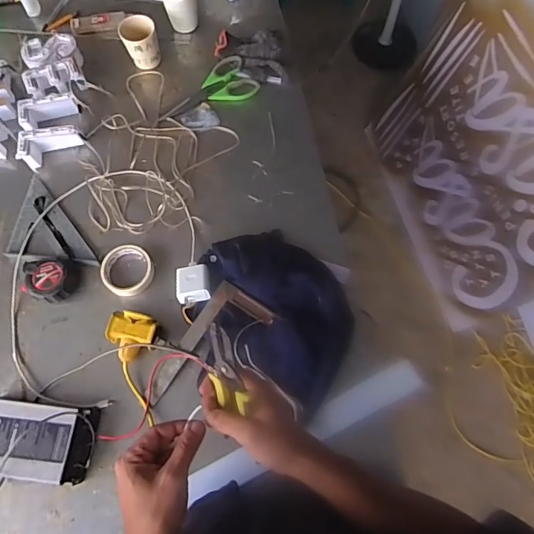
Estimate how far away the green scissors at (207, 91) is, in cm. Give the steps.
Edge pixels: (161, 114), (259, 89)
Physical size across the line of sight ≈ 21.6 cm
Size in the image = √((259 - 161)² + (114 - 89)²) = 101 px
Focal length ≈ 440 px
Distance from the camera = focal length × physical size / size in the image = 440 × 21.6 / 101 = 94.1 cm
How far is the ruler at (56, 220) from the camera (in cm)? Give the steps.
Edge pixels: (4, 255), (95, 255)
Physical size across the line of sight ≈ 17.3 cm
Size in the image = 95 - 4 = 91 px
Distance from the camera = focal length × physical size / size in the image = 440 × 17.3 / 91 = 83.6 cm
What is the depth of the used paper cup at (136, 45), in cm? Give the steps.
Edge pixels: (132, 14), (145, 70)
Physical size across the line of sight ≈ 12.3 cm
Size in the image = √((145 - 132)² + (70 - 14)²) = 57 px
Distance from the camera = focal length × physical size / size in the image = 440 × 12.3 / 57 = 94.9 cm
